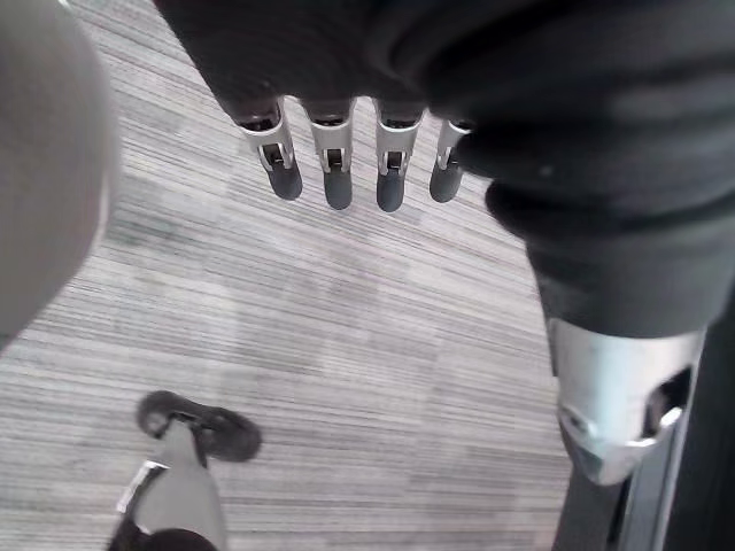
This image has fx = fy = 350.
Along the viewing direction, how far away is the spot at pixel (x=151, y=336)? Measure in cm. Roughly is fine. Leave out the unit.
51
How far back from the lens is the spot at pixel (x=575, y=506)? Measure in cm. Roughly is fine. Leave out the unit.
81
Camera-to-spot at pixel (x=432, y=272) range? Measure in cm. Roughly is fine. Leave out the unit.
70
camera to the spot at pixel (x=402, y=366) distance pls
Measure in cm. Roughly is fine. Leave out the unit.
67
